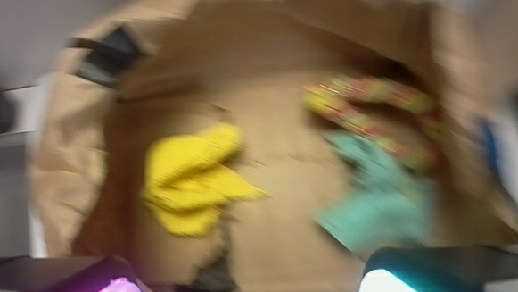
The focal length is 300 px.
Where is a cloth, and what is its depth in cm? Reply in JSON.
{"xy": [187, 188], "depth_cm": 21.1}
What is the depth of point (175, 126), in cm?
24.4
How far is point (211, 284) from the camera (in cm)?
21.9
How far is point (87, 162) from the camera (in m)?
0.146
